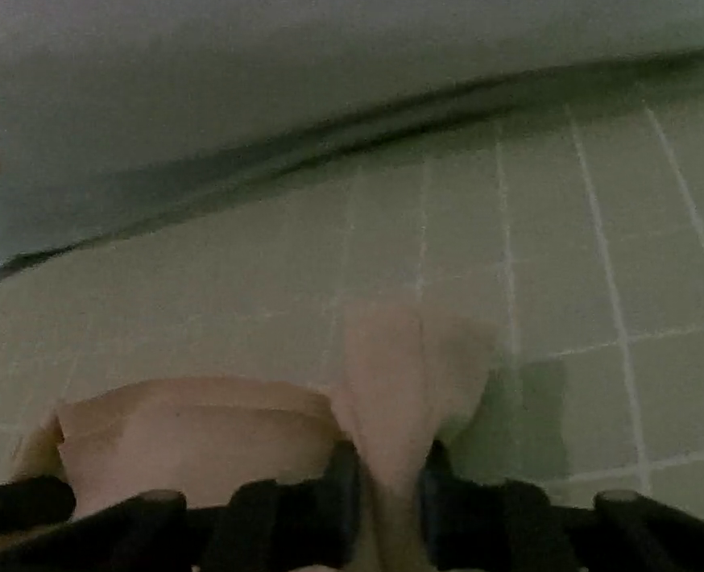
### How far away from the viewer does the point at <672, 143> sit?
That's 245 mm.

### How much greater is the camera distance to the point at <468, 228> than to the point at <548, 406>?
It's 78 mm deeper.

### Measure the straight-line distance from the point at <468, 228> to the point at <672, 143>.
My estimate is 107 mm.

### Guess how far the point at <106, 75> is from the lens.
Close to 312 mm.

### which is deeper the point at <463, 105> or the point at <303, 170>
Looks like the point at <303, 170>.

